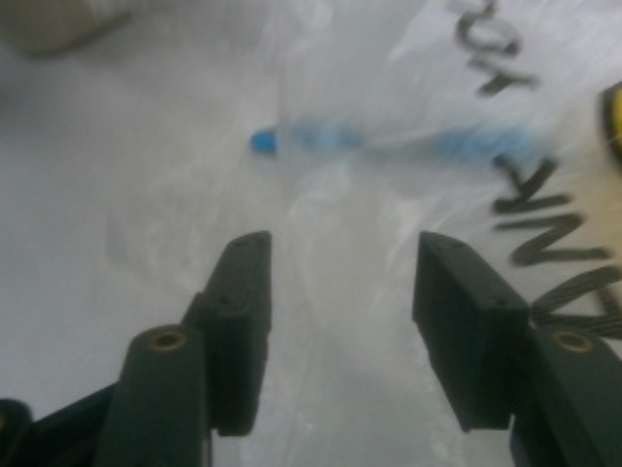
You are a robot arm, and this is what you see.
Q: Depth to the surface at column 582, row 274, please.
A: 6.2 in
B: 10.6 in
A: A
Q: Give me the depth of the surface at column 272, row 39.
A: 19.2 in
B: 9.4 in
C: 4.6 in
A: B
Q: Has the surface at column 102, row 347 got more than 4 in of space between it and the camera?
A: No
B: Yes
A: B
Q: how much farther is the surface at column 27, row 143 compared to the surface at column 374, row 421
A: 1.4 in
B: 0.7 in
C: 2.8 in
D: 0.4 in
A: C
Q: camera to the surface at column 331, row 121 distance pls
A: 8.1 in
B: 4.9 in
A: A
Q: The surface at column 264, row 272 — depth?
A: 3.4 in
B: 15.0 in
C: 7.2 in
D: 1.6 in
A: A
